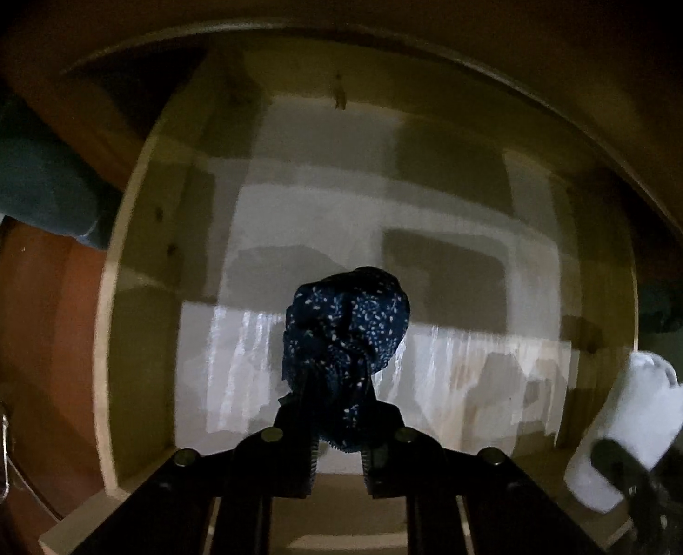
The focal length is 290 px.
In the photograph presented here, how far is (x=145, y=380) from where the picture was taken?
12.9 cm

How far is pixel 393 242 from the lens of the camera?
0.644 ft

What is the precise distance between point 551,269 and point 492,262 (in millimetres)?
76

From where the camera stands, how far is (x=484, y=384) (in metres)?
0.187

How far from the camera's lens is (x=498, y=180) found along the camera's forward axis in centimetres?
22.2

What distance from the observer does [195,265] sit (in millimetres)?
174

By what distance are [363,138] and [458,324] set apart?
15.9 cm

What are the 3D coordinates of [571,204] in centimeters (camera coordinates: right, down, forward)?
(24.7, -8.5, 22.8)

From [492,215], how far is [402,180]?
0.275ft

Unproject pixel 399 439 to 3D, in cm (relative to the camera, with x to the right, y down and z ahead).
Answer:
(1.8, 5.0, 7.7)

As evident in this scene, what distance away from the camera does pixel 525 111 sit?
15.6cm

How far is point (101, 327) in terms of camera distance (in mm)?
98

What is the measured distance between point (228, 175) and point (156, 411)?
16.9 cm

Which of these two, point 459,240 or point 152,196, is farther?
point 459,240

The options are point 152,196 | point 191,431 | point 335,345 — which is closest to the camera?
point 335,345

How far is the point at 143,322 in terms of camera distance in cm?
13.1

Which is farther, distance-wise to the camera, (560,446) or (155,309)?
(560,446)
